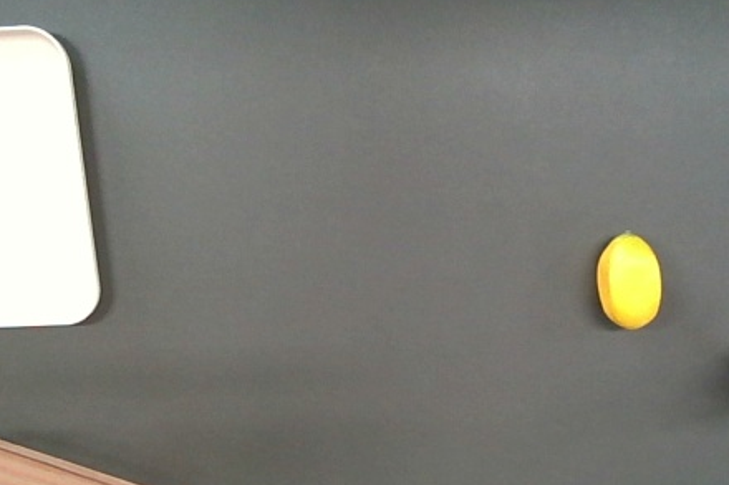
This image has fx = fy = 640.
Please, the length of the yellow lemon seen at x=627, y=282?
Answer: 0.083 m.
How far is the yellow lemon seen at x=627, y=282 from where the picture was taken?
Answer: 0.540 m.
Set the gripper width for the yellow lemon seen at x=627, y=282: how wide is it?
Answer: 0.053 m.
